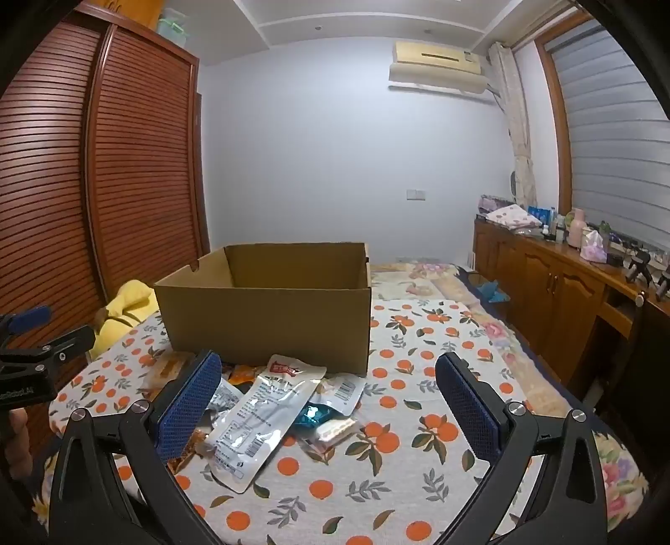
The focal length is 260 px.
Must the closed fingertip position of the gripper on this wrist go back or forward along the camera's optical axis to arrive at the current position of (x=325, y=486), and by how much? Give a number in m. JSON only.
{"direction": "forward", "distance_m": 0.045}

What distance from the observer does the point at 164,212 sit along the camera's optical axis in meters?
1.032

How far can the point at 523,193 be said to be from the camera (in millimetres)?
1533

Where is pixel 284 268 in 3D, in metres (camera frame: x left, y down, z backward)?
(0.090, -0.020, -0.531)

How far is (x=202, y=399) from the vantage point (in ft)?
0.275

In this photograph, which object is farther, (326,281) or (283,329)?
(326,281)

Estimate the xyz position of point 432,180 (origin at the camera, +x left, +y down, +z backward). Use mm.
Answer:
(-917, -859, -2018)

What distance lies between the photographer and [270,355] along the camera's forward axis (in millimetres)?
329

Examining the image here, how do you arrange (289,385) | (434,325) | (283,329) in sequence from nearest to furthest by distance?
1. (289,385)
2. (283,329)
3. (434,325)

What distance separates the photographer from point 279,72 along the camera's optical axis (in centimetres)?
176.5

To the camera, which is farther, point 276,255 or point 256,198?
point 256,198

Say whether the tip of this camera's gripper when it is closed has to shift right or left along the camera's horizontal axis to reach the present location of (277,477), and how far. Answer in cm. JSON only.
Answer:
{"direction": "left", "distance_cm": 4.7}

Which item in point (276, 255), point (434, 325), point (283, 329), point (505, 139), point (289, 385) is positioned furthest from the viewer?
point (505, 139)

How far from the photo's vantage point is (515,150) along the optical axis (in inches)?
59.48

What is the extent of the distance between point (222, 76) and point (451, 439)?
9.457ft

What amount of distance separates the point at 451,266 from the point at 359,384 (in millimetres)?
1474

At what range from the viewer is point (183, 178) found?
1158 mm

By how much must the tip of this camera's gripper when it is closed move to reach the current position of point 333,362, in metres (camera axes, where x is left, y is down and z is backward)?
(-0.006, 0.073, -0.193)

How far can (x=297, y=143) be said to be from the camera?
2007 mm

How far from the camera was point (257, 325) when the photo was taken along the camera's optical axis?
311mm

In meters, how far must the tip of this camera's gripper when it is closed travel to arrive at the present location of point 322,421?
0.155

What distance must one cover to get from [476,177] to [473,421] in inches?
97.95

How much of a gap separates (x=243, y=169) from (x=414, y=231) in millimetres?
1653

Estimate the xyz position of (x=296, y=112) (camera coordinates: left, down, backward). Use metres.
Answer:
(0.276, -1.444, -1.902)

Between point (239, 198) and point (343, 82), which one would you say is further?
point (239, 198)

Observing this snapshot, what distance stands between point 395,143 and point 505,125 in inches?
46.79

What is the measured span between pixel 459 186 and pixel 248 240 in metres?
2.018
